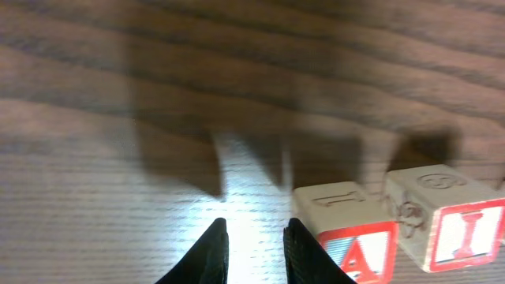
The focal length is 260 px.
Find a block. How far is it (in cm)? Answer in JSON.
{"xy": [444, 207], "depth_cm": 8.9}
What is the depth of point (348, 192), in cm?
10.6
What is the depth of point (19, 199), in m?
0.096
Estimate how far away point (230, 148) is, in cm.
10.2
